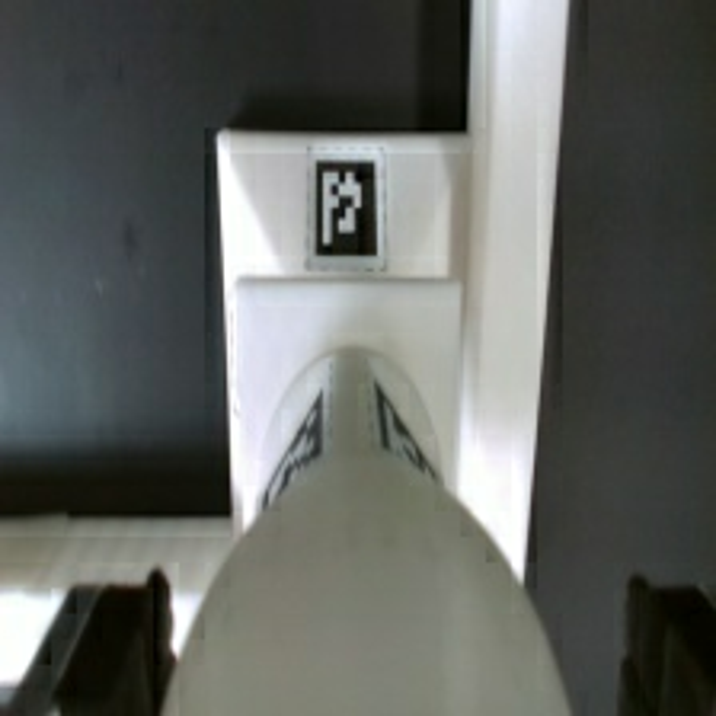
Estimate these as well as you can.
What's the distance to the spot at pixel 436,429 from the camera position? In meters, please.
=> Approximately 0.133 meters.
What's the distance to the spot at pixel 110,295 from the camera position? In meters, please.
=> Approximately 0.184 meters.
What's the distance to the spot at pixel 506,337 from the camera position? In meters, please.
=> Approximately 0.164 meters.
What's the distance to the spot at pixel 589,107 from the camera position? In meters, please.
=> Approximately 0.182 meters.
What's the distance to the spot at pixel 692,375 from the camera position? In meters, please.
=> Approximately 0.203 meters.
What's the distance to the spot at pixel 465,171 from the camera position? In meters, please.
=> Approximately 0.173 meters.
